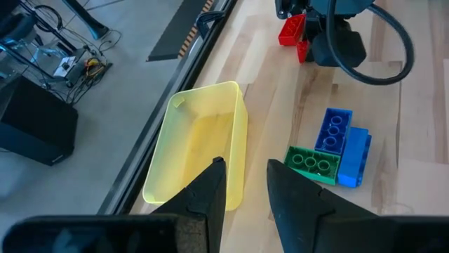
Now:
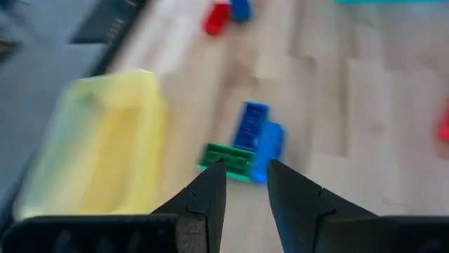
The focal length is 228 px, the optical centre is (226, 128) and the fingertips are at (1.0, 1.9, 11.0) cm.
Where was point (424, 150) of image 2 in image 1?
out of view
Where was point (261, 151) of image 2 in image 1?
[345, 154]
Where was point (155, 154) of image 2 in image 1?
[242, 155]
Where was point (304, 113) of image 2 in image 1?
[393, 118]
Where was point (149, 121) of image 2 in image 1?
[239, 126]
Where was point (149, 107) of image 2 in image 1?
[238, 113]
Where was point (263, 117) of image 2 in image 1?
[346, 122]
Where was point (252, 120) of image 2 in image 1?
[334, 125]
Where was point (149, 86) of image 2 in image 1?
[236, 95]
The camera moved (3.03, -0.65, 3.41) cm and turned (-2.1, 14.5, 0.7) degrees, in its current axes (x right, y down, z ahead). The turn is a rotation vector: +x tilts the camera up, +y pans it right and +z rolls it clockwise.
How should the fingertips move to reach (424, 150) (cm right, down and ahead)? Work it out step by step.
In image 1: out of view, so can't triangulate
Estimated depth ≈ 24.6 cm
Right of the camera ≈ 21.6 cm
Down from the camera ≈ 2.4 cm
From the fingertips = (right, down, depth) - fingertips = (21.6, 2.4, 24.6) - (1.0, 1.9, 11.0) = (20.6, 0.5, 13.6) cm
Between the fingers? no
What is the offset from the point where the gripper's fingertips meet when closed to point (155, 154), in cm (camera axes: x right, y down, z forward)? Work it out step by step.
In image 1: (242, 155)
Lens distortion: small
Corrected for the turn = (242, 155) rotated by (2.1, -14.5, -0.7) degrees = (184, 147)
Parallax in x = 184 - 155 = 29 px
Pixels from centre = 184 - 226 = -42 px
Depth = (focal length × move right - pixels from centre × move ahead) / parallax = (228 × 3.03 - (-42) × 3.41) / 29 = (690.84 - (-143.22)) / 29 = 834.06 / 29 = 28.8 cm
Right of the camera = (x - centre x) × depth / focal length = (155 - 226) × 28.8 / 228 = -9.0 cm
Down from the camera = (y - centre y) × depth / focal length = (154 - 128) × 28.8 / 228 = 3.3 cm
From the fingertips = (right, down, depth) - fingertips = (-9.0, 3.3, 28.8) - (1.0, 1.9, 11.0) = (-10.0, 1.4, 17.8) cm
Between the fingers? no
